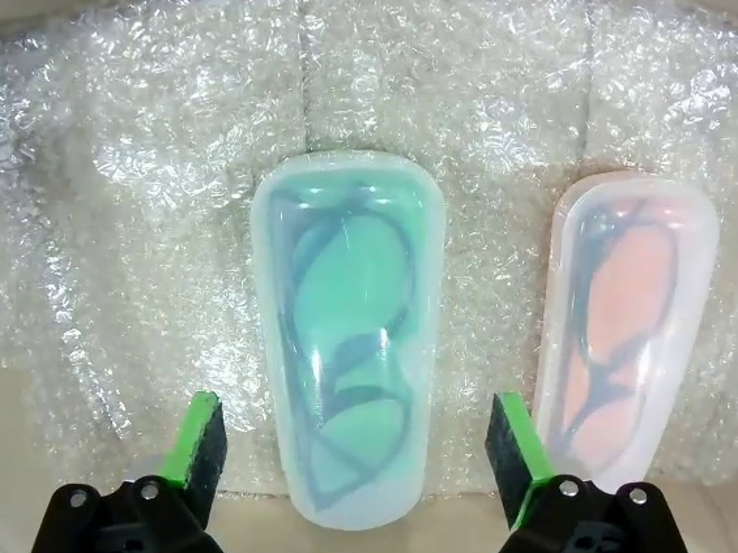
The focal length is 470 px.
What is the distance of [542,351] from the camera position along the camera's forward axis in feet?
0.576

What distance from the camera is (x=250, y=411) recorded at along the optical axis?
8.14 inches

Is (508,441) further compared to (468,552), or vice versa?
(468,552)

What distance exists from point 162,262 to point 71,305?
0.047 meters

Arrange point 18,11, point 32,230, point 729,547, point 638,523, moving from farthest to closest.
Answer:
point 729,547 > point 32,230 > point 18,11 > point 638,523

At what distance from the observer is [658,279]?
0.505 ft

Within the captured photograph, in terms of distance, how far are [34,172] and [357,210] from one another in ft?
0.410

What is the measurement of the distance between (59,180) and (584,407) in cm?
23.2

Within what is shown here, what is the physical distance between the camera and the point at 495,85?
0.486 feet

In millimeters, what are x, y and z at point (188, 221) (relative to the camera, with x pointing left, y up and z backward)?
(68, 21, -169)

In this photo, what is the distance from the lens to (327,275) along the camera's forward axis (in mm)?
162

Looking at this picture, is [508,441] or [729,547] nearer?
[508,441]

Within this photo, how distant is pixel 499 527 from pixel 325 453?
103 mm

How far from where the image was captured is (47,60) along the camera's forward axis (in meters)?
0.132

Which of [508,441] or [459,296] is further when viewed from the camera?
[459,296]

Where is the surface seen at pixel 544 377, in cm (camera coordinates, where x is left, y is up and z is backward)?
(-6.9, -4.0, -17.5)

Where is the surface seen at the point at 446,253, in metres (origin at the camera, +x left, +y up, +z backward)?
(-0.028, 0.008, -0.173)

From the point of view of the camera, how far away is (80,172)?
6.31 inches

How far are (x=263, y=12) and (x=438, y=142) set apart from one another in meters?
0.074

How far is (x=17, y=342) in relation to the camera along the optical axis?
14.7cm

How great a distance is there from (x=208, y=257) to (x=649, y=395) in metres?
0.193

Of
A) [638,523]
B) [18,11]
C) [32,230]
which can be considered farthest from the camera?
[32,230]

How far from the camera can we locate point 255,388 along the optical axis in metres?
0.201
